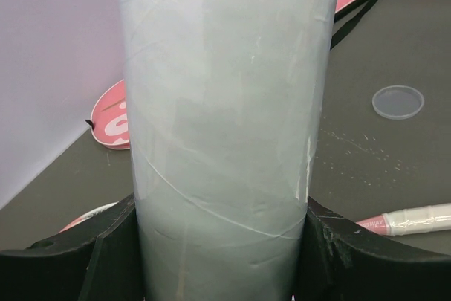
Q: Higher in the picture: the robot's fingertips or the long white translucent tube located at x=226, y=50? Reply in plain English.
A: The long white translucent tube located at x=226, y=50 is higher in the picture.
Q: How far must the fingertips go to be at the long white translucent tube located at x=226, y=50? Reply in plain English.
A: Distance is 9.6 cm.
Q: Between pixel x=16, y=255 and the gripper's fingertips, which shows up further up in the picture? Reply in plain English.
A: The gripper's fingertips are further up in the picture.
